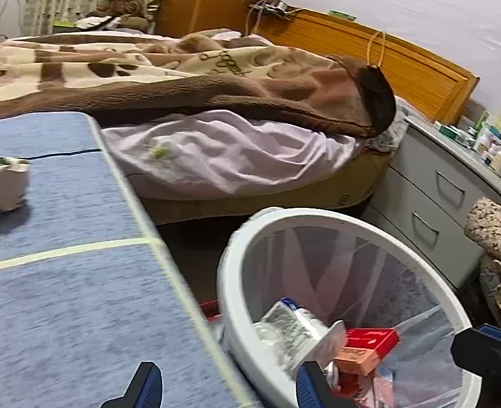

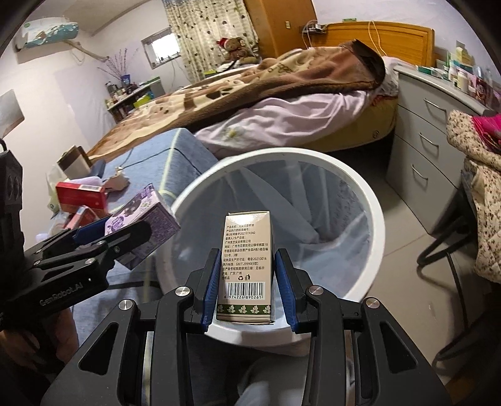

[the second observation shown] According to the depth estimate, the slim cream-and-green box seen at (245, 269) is 105 mm from the camera.
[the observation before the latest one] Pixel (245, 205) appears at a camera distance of 730 mm.
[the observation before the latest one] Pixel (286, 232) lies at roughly 315 mm from the camera.
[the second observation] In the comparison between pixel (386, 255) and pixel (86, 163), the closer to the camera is pixel (86, 163).
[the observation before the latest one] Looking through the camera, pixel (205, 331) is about 185 mm away.
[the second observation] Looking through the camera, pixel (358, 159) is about 928 mm away.
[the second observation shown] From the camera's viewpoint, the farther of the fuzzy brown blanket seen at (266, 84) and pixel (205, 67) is pixel (205, 67).
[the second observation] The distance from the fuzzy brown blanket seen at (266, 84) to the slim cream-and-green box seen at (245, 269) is 650 mm.
